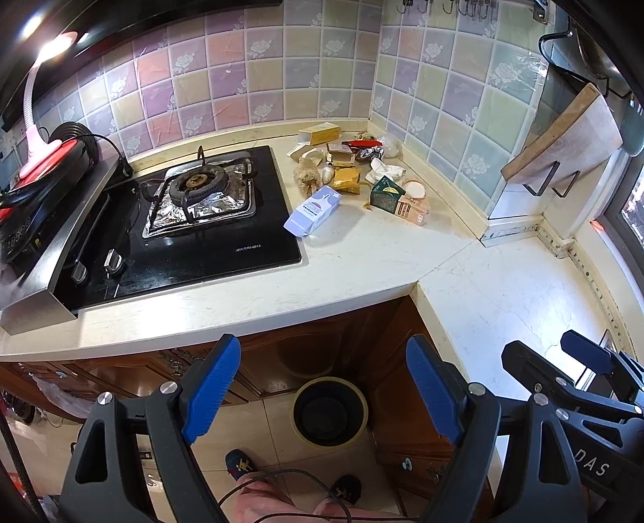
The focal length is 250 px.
From the viewpoint of this photo, the spot at pixel (279,110) is 0.571 m away.
The range from the camera to the spot at pixel (453,232) is 0.400 m.
The spot at pixel (314,445) sits 0.585 m from the camera.
In the real scene, the spot at pixel (231,446) and the spot at pixel (314,445) are separated by 0.400 m, point to point.
From the viewpoint of this photo, the spot at pixel (397,378) is 0.482 m away.
The spot at pixel (231,446) sits 0.735 m from the camera.
